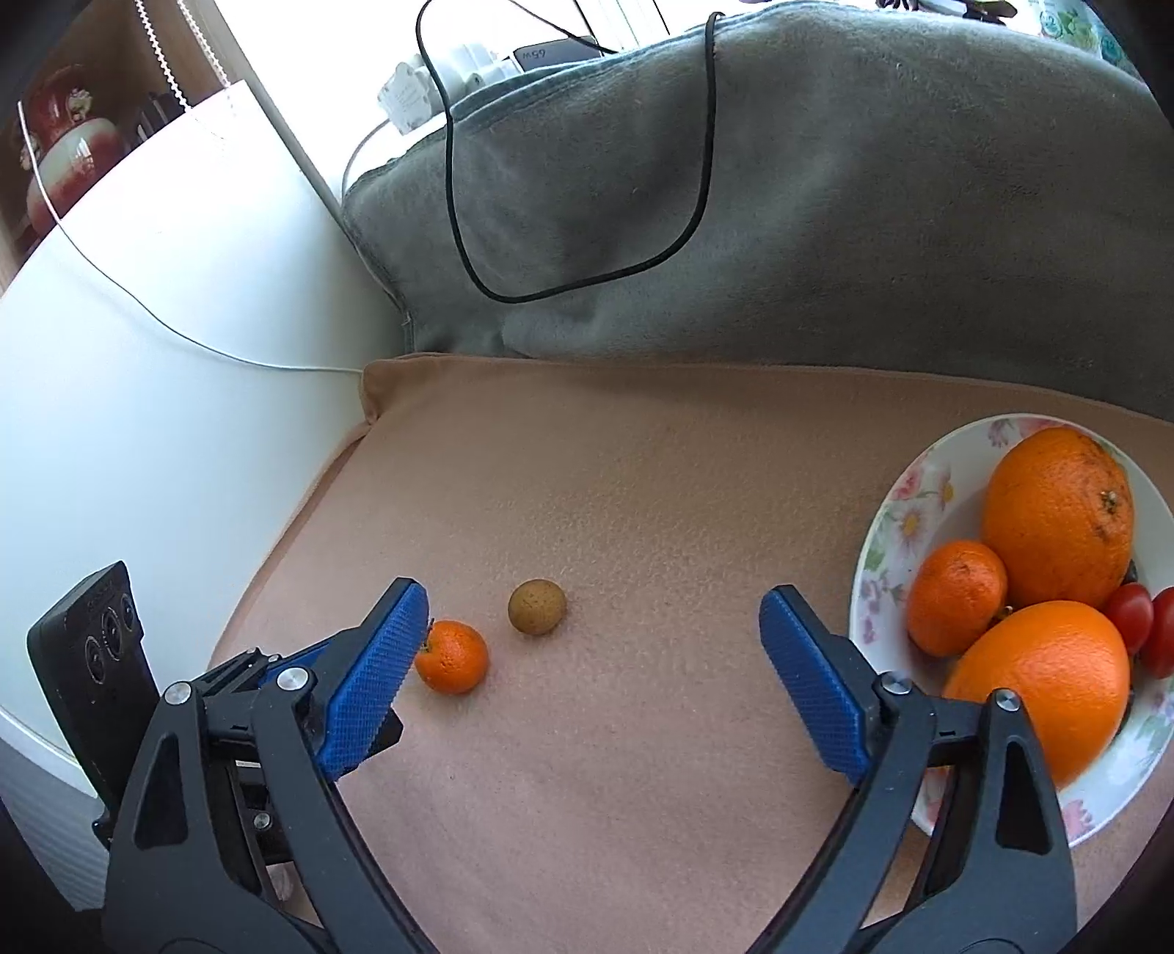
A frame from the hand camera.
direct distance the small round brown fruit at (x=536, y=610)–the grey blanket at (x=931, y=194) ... 9.5 inches
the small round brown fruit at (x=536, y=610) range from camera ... 7.7 inches
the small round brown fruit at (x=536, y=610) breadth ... 1.1 inches
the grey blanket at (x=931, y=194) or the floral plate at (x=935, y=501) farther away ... the floral plate
